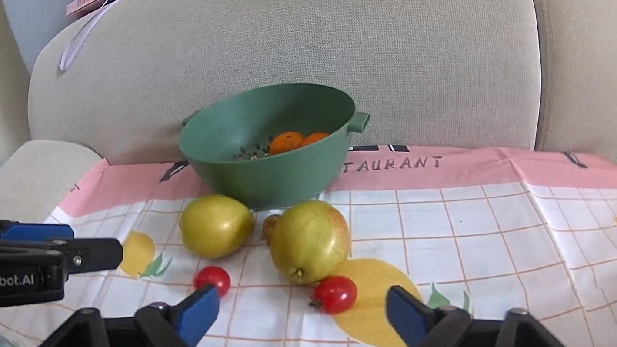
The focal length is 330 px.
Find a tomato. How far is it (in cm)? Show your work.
Location: (335, 293)
Edge pixels: (317, 285), (353, 303)
Size in the image = √((353 - 317)² + (303 - 285)²) = 40 px
True size ≈ 3.0 cm
Depth = focal length · true size / size in the image = 330 · 3.0 / 40 = 24.8 cm
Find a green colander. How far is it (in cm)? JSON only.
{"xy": [226, 138], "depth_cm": 41.1}
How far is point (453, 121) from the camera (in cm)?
39.5
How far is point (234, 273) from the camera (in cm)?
28.5
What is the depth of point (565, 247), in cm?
23.4
